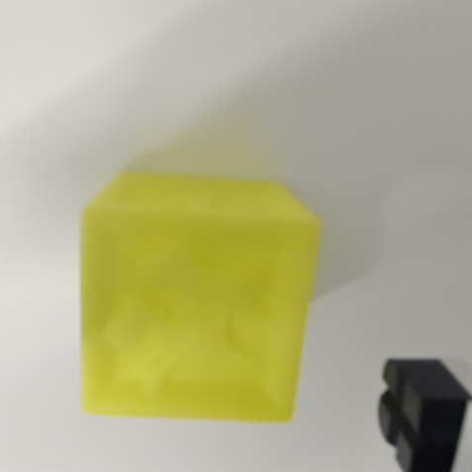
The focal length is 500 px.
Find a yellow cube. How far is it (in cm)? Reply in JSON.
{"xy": [197, 265], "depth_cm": 11.3}
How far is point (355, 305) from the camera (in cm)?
17.2
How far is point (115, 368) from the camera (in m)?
0.119
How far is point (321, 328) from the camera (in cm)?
17.5
